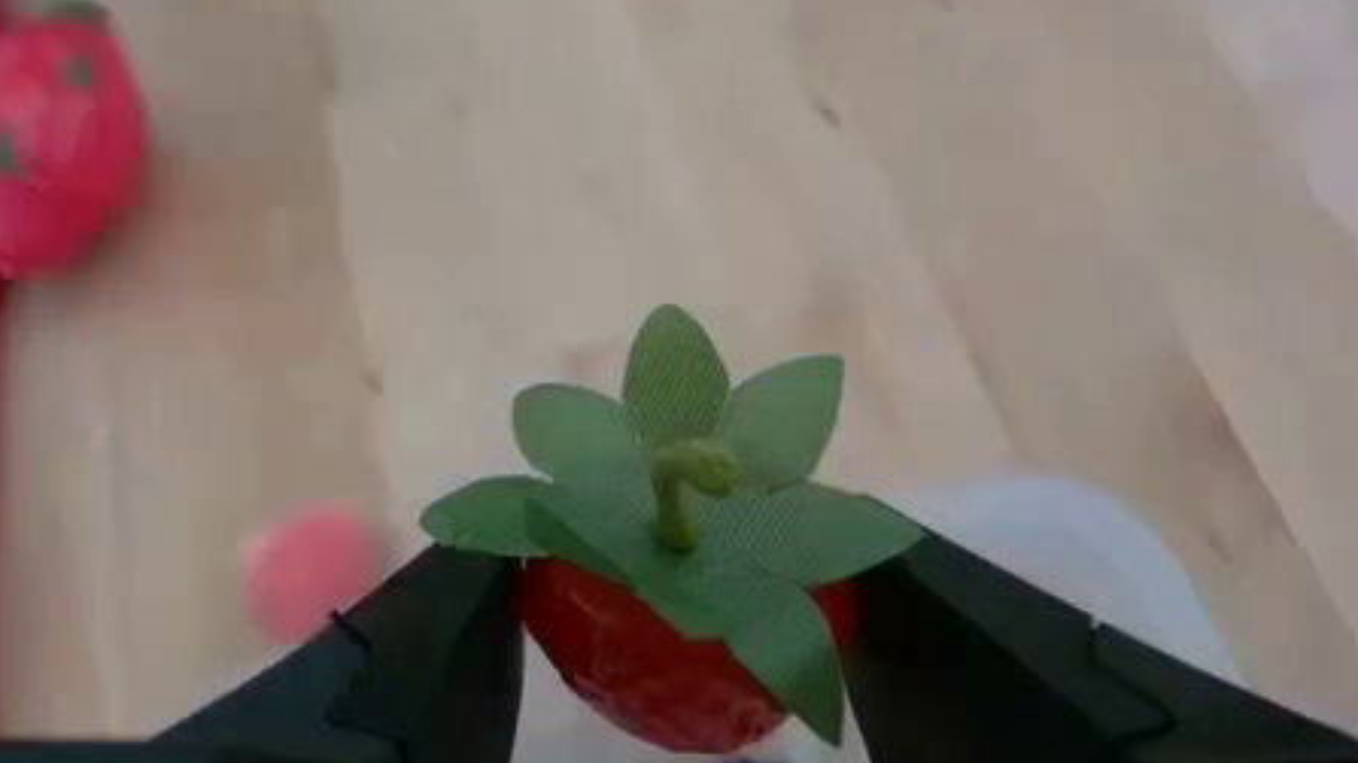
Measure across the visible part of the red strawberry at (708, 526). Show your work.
True size ≈ 3.5 cm
Edge pixels: (580, 388), (844, 674)
Apparent size = √((844 − 580)² + (674 − 388)²) = 389 px
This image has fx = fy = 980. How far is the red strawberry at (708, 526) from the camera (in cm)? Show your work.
Depth = focal length × true size / apparent size = 980 × 3.5 / 389 = 8.8 cm
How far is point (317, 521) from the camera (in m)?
0.206
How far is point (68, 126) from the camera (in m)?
0.240
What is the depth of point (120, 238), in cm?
27.0
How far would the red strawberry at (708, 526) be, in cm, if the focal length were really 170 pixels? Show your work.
Depth = focal length × true size / apparent size = 170 × 3.5 / 389 = 1.5 cm
